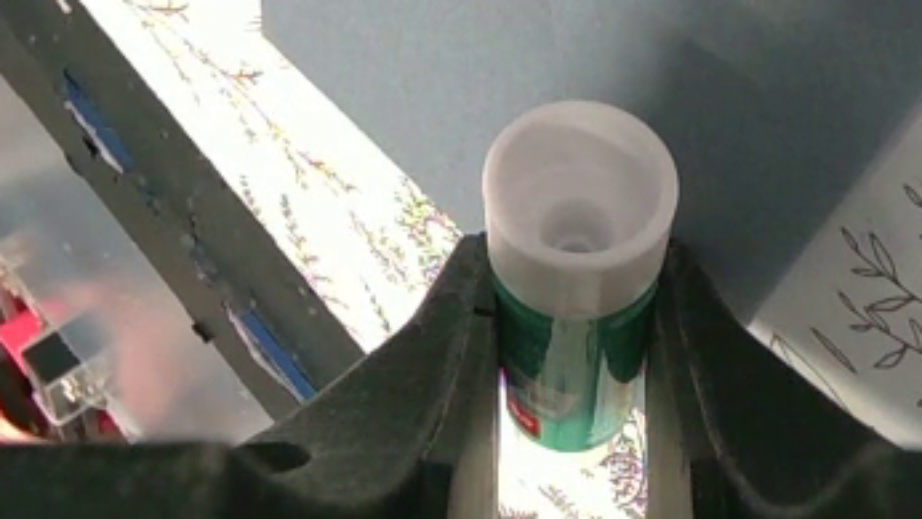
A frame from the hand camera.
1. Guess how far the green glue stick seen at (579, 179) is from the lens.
11.1 centimeters
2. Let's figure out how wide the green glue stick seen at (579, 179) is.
1.7 centimeters
